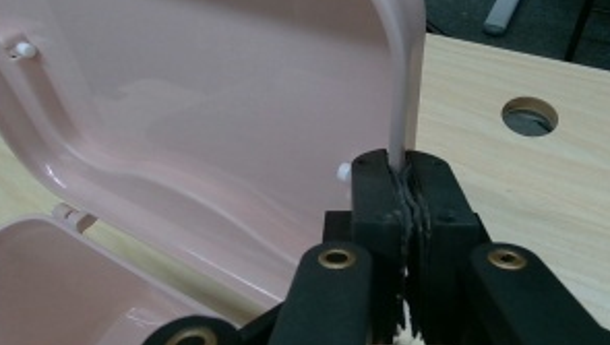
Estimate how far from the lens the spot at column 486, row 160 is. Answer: about 36.8 cm
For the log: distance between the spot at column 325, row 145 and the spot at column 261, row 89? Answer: about 3.2 cm
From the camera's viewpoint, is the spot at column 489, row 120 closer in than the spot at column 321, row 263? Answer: no
